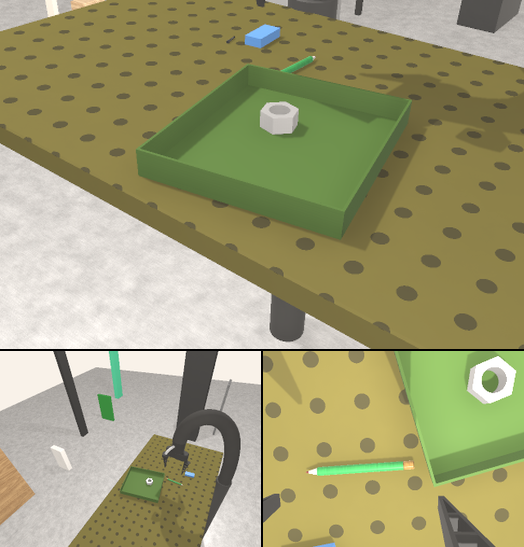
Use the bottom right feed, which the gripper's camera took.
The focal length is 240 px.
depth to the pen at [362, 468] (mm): 257
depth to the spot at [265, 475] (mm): 274
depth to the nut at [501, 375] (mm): 228
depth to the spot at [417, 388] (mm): 246
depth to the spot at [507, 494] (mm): 263
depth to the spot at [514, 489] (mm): 261
